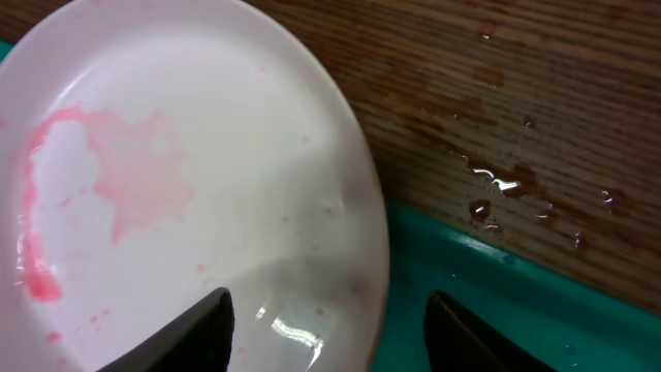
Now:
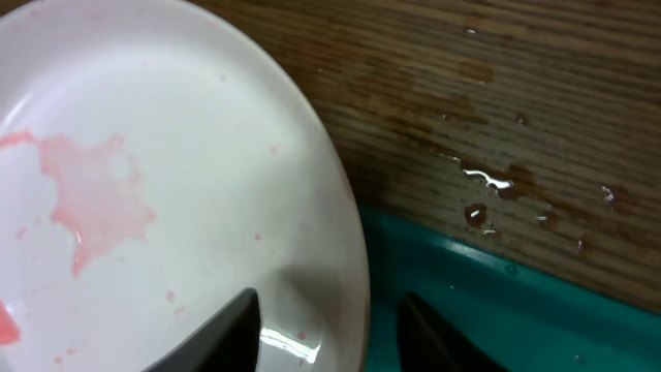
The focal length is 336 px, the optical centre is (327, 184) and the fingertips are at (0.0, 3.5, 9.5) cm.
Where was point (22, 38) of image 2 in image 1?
[81, 22]
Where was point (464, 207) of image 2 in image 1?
[469, 202]
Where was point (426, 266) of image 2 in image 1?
[429, 253]
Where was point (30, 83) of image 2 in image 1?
[84, 62]
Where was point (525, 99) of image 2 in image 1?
[533, 104]
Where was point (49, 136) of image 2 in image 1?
[95, 111]
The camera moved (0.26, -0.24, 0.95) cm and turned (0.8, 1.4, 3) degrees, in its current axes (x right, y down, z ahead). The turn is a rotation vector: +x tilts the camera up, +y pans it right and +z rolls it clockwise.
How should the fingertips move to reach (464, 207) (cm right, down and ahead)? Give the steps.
Match in image 1: (469, 202)
Lens distortion: small
Without the rotation = (469, 202) rotated by (-0.8, -1.4, -3) degrees = (460, 199)
Parallax in y = 199 - 207 = -8 px, too small to triangulate
Estimated depth: about 11.8 cm
Right of the camera = (x - centre x) * depth / focal length = (464 - 327) * 11.8 / 336 = 4.8 cm
Down from the camera = (y - centre y) * depth / focal length = (207 - 184) * 11.8 / 336 = 0.8 cm
From the fingertips = (right, down, depth) - fingertips = (4.8, 0.8, 11.8) - (0.0, 3.5, 9.5) = (4.8, -2.7, 2.3) cm
Would the fingertips close on that exact spot? no
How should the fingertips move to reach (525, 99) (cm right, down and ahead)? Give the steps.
Match in image 1: (533, 104)
Lens distortion: small
Without the rotation = (533, 104) rotated by (-0.8, -1.4, -3) degrees = (517, 100)
Parallax in x = 517 - 525 = -8 px, too small to triangulate
Estimated depth: about 12.0 cm
Right of the camera = (x - centre x) * depth / focal length = (525 - 327) * 12.0 / 336 = 7.1 cm
Down from the camera = (y - centre y) * depth / focal length = (99 - 184) * 12.0 / 336 = -3.0 cm
From the fingertips = (right, down, depth) - fingertips = (7.1, -3.0, 12.0) - (0.0, 3.5, 9.5) = (7.1, -6.5, 2.5) cm
Would the fingertips close on that exact spot? no
